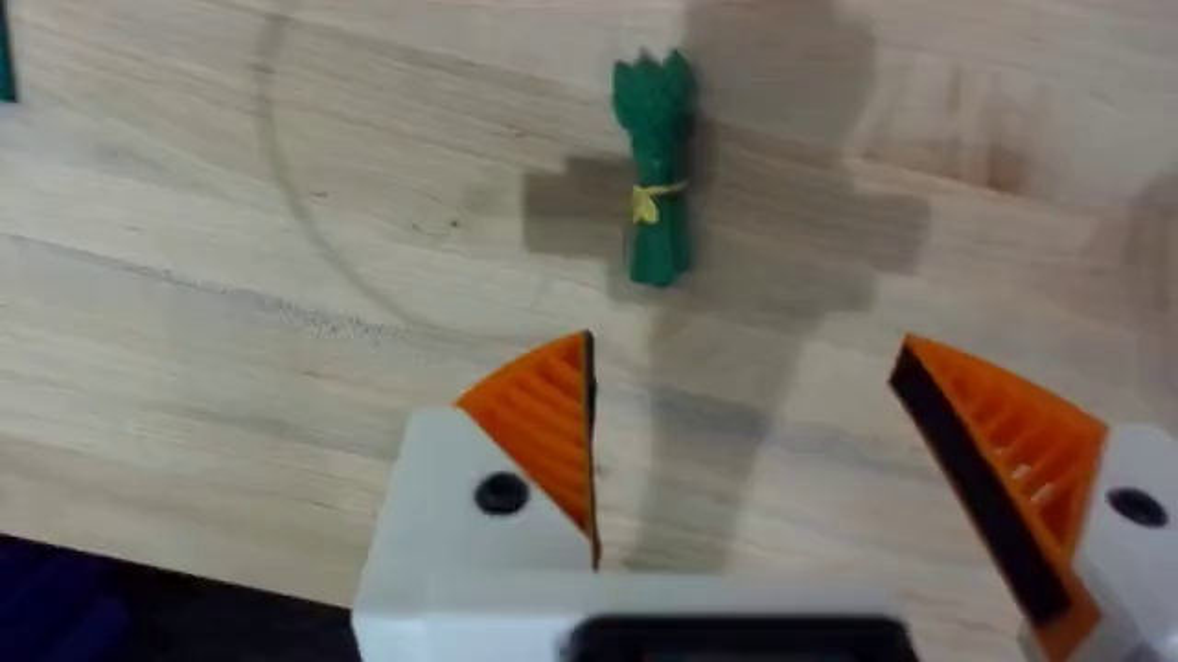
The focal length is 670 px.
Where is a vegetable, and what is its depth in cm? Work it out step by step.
Location: (658, 170)
Edges: (654, 57), (654, 285)
Apparent size = 285 - 57 = 228 px
True size: about 10.0 cm
Depth = focal length * true size / apparent size = 670 * 10.0 / 228 = 29.4 cm
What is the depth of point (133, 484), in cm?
42.4
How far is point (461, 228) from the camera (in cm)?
33.3
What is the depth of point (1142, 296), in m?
0.321
